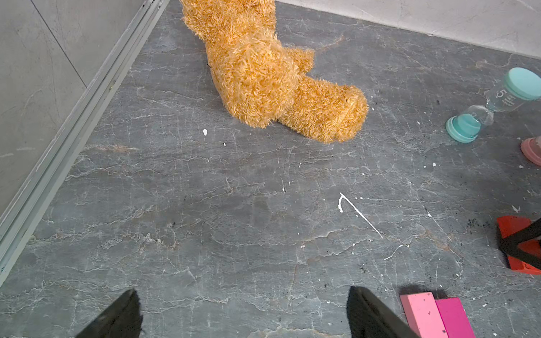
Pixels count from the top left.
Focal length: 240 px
How far does the surface at (143, 136) lie from the point of view of this shot in mm? 310
Camera distance of the surface at (319, 115) in mm? 290
Going by depth from the camera, is the surface at (426, 313) the nearer one relative to the surface at (493, 178)? Answer yes or no. yes
Camera distance of the surface at (434, 241) in mm? 315
Let me know the depth of the surface at (64, 120). I need it in mm. 348
i need the depth for the surface at (349, 44)
I need it in mm. 455
